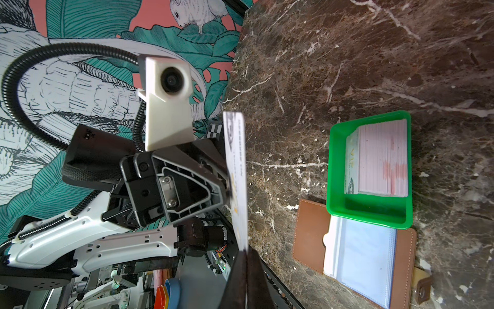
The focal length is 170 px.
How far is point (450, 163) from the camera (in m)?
0.198
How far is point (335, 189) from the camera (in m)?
0.268
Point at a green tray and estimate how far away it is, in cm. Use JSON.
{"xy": [381, 210], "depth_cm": 24.1}
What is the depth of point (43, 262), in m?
0.280
